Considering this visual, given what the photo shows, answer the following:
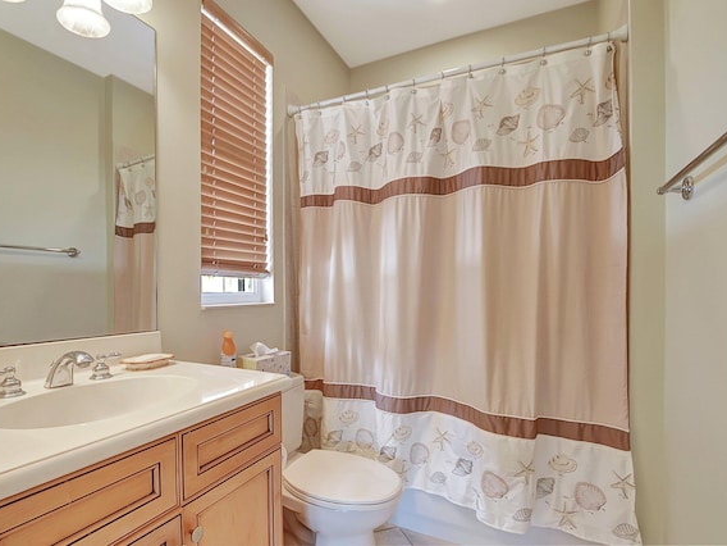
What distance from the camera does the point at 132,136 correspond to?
1.15 metres

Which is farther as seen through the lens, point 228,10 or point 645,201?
point 228,10

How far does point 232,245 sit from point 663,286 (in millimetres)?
1721

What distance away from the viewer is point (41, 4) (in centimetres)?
96

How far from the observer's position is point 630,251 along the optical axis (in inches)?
53.5

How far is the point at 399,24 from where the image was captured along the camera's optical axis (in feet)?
6.97

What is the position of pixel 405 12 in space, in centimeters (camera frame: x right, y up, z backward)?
(23, 150, -202)

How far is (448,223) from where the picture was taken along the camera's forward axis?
1.64 meters

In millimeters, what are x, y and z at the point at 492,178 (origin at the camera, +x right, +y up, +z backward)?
(551, 406, -1531)

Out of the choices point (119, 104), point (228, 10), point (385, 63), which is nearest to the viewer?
point (119, 104)

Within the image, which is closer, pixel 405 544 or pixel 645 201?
pixel 645 201

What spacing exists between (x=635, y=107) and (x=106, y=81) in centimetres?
185

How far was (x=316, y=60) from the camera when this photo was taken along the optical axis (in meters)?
2.19

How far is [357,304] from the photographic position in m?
1.77

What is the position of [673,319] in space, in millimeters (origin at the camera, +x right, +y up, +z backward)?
(1052, -159, -1230)

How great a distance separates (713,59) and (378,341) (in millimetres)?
1452

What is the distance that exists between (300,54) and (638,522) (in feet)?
8.91

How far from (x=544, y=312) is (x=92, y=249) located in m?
1.65

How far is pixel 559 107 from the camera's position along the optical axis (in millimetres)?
1445

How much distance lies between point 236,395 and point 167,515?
26 centimetres

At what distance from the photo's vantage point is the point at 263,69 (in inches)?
70.2

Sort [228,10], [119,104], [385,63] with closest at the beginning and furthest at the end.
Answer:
1. [119,104]
2. [228,10]
3. [385,63]
